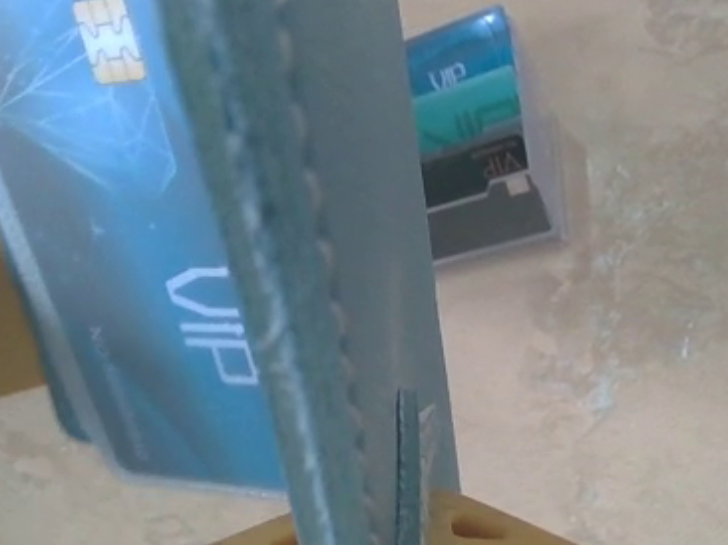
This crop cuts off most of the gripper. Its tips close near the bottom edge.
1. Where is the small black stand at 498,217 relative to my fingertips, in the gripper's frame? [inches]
Right by 2.2 inches, down by 3.9 inches and forward by 12.3 inches.
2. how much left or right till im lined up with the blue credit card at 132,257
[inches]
Left by 1.5 inches.
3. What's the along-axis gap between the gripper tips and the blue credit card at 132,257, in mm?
Roughly 35 millimetres.
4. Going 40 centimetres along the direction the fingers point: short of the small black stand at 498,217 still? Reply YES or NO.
NO.
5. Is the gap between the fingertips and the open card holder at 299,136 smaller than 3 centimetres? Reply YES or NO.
NO.
